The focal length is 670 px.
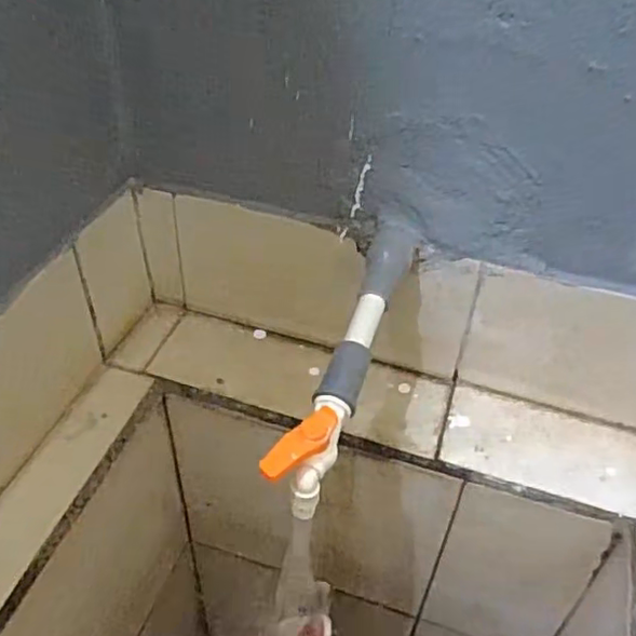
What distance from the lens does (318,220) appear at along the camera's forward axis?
62.7 centimetres

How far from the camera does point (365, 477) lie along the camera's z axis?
2.170ft

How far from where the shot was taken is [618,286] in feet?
1.835

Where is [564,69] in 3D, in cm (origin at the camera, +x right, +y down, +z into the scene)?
(17.2, -17.4, 47.3)

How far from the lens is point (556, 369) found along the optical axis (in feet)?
2.104

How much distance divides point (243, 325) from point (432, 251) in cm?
24.1

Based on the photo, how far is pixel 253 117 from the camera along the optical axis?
588 millimetres

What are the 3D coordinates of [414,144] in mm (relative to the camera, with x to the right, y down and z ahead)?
(78, -142, 546)

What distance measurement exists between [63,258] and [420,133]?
32.7cm

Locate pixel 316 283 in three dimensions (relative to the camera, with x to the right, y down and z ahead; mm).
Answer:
(-1, -35, 670)

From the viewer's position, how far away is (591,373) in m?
0.624

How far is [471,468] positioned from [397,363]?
13.2cm

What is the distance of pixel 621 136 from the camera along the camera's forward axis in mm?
490

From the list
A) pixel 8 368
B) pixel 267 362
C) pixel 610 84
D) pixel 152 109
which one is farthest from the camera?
pixel 267 362

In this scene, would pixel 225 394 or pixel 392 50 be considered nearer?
pixel 392 50

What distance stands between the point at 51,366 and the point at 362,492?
0.324 m

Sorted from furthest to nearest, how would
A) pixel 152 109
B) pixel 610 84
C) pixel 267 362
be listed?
pixel 267 362
pixel 152 109
pixel 610 84

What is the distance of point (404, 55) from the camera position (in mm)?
507

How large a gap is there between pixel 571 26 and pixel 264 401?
0.408 meters

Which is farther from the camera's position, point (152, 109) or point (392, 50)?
point (152, 109)

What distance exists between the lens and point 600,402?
63.7cm

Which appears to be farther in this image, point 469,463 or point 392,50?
point 469,463

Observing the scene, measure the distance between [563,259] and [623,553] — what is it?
259 mm
